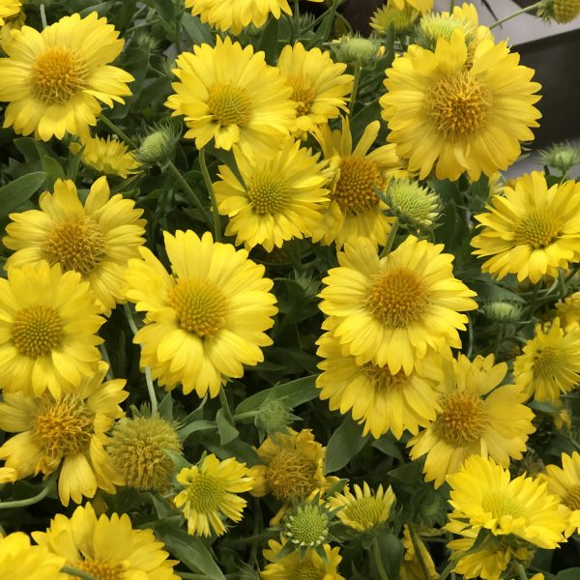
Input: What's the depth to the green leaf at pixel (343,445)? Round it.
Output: 47 centimeters
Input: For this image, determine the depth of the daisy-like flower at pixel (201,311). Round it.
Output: 42 centimeters
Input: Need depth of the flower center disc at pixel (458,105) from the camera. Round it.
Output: 47 centimeters
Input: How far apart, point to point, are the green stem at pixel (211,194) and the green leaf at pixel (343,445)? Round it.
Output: 12 centimeters
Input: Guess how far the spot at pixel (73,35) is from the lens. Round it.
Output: 50 centimeters
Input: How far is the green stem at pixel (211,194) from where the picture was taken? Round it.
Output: 46 centimeters
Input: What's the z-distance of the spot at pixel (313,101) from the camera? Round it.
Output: 52 centimeters
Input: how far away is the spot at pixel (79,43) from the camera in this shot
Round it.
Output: 50 centimeters
